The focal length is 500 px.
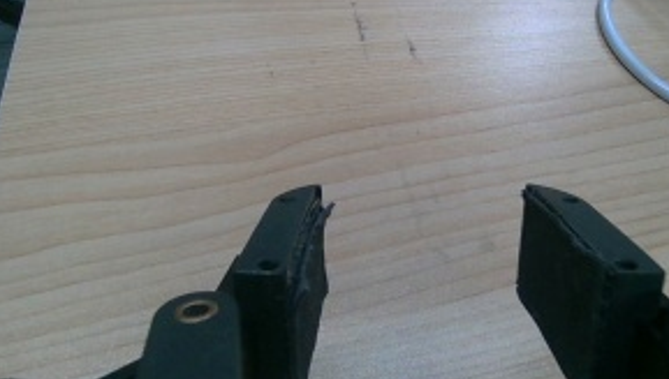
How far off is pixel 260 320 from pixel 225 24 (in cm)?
19.0

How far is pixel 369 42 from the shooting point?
0.226 metres

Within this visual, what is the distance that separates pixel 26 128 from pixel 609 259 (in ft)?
0.673

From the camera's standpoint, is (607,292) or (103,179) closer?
(607,292)

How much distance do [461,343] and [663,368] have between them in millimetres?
84

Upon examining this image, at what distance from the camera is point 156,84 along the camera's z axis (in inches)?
8.34

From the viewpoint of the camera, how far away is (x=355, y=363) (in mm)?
143

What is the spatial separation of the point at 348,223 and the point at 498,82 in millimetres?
96

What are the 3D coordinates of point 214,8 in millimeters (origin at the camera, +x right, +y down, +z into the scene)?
(-56, -85, 241)

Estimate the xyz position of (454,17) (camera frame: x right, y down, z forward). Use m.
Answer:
(0.058, -0.082, 0.237)

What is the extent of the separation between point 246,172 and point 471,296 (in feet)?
0.294

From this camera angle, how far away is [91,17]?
9.35 inches

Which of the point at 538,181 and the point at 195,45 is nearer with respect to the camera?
the point at 538,181

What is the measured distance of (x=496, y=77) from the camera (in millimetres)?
213

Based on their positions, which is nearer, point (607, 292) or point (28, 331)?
point (607, 292)

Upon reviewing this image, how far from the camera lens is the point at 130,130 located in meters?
0.197

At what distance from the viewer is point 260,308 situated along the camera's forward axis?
0.243ft

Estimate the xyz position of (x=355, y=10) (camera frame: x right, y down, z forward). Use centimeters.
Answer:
(1.0, -8.5, 24.0)

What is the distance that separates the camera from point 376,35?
0.229 meters

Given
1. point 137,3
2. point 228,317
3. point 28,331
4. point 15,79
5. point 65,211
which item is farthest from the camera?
point 137,3

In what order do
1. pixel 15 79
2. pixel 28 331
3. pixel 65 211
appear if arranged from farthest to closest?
pixel 15 79 → pixel 65 211 → pixel 28 331

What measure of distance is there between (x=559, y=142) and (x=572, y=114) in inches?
0.71

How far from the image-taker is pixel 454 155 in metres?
0.188
